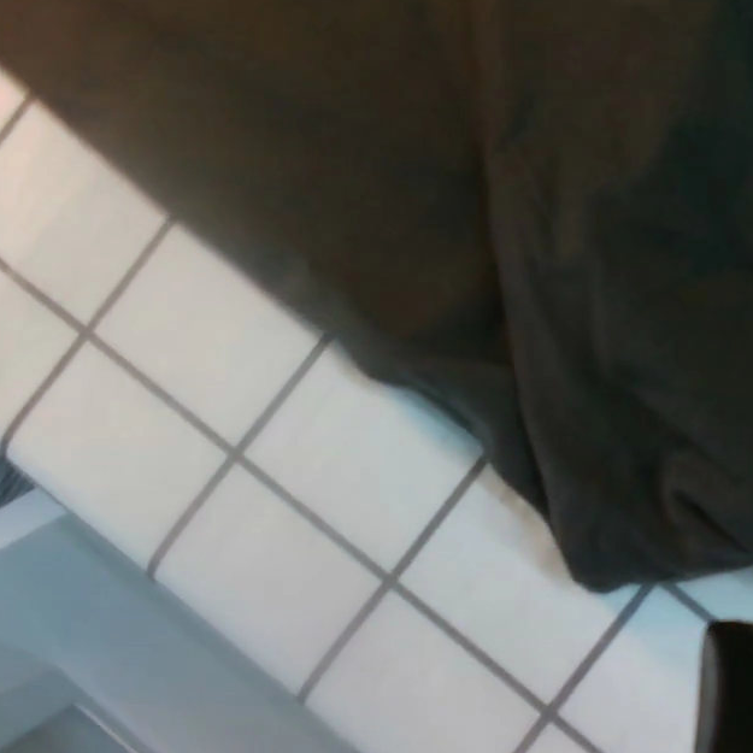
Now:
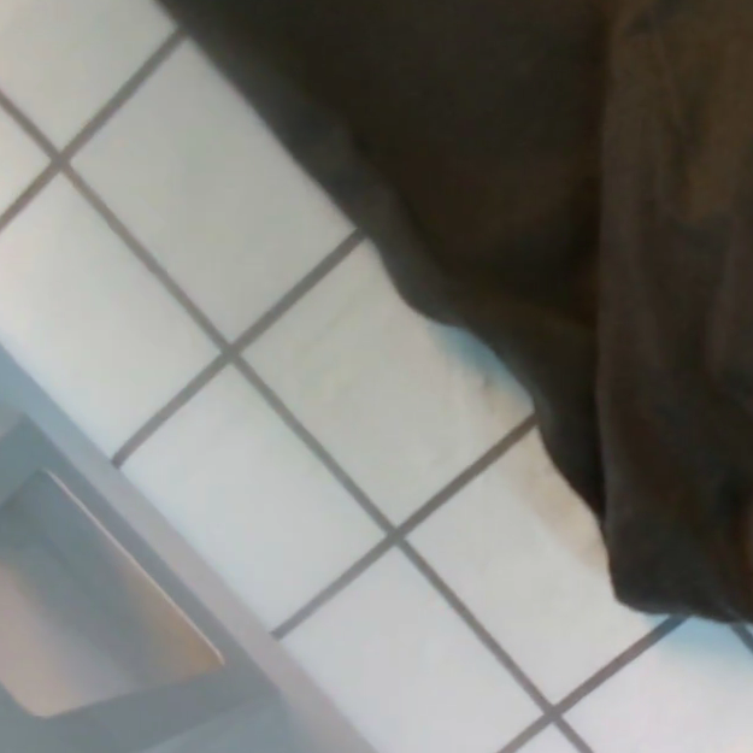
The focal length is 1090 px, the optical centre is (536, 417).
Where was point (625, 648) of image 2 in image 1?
[599, 638]
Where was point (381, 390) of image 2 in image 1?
[357, 460]
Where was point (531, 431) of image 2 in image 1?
[485, 468]
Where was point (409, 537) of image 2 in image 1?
[400, 580]
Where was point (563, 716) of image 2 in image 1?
[558, 713]
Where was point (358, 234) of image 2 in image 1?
[325, 337]
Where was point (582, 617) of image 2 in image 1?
[554, 617]
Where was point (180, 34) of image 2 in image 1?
[170, 221]
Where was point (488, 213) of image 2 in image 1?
[418, 302]
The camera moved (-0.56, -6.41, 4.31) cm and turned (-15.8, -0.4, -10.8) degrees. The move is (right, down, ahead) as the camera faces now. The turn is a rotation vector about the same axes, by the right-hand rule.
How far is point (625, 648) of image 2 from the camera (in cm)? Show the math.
In image 1: (599, 638)
Lens distortion: small
Corrected for the turn = (599, 638) rotated by (15.8, 0.4, 10.8) degrees = (592, 345)
Parallax in y = 345 - 648 = -303 px
Pixels from centre = 345 - 417 = -72 px
Depth = (focal length · move down - pixels from centre · move ahead) / parallax = (1090 · (-6.41) - (-72) · 4.31) / (-303) = (-6986.9 - (-310.32)) / (-303) = -6676.58 / (-303) = 22.0 cm
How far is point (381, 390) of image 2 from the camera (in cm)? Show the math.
In image 1: (357, 460)
Lens distortion: small
Corrected for the turn = (357, 460) rotated by (15.8, 0.4, 10.8) degrees = (383, 121)
Parallax in y = 121 - 390 = -269 px
Pixels from centre = 121 - 417 = -296 px
Depth = (focal length · move down - pixels from centre · move ahead) / parallax = (1090 · (-6.41) - (-296) · 4.31) / (-269) = (-6986.9 - (-1275.76)) / (-269) = -5711.14 / (-269) = 21.2 cm
